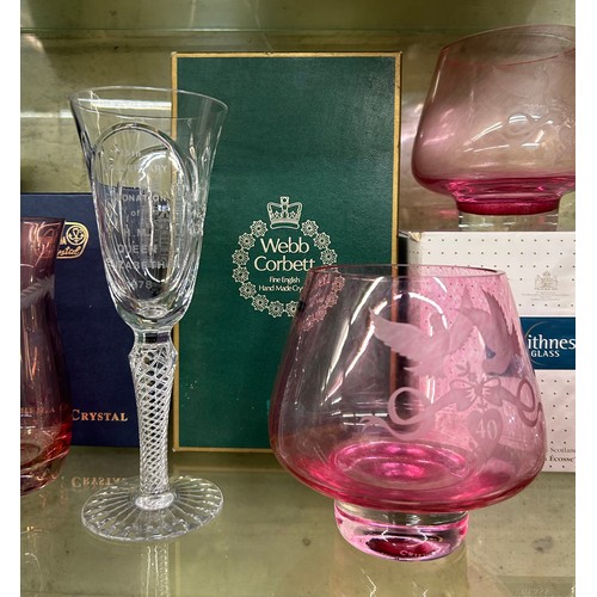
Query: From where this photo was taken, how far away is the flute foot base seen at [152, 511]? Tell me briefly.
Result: 51 cm from the camera.
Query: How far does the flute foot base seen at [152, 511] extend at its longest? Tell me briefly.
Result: 7 cm end to end.
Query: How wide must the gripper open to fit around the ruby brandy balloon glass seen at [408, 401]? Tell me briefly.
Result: The ruby brandy balloon glass seen at [408, 401]: about 13 cm.
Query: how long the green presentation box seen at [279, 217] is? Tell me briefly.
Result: I make the green presentation box seen at [279, 217] about 24 cm.
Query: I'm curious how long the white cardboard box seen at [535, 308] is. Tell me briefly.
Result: My estimate is 14 cm.
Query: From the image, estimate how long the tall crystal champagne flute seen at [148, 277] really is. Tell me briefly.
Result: Approximately 23 cm.
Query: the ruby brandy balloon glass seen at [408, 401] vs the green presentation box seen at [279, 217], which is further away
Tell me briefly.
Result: the green presentation box
